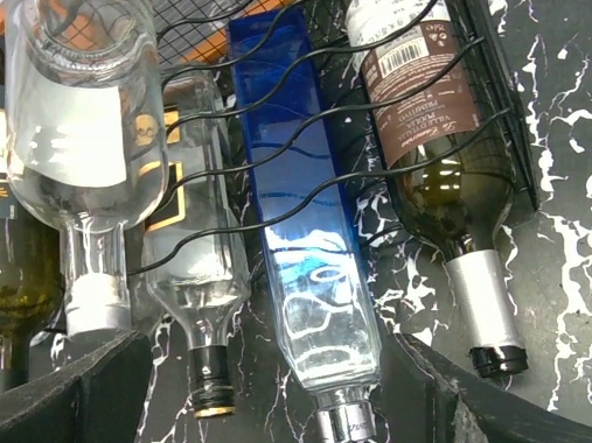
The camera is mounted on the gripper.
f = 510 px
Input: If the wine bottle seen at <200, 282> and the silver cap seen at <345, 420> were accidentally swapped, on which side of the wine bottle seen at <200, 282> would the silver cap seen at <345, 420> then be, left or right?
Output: left
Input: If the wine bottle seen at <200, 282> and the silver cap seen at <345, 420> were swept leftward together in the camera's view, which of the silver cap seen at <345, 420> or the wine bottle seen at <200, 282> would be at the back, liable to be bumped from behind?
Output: the silver cap
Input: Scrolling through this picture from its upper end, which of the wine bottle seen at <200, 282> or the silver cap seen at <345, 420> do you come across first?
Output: the wine bottle
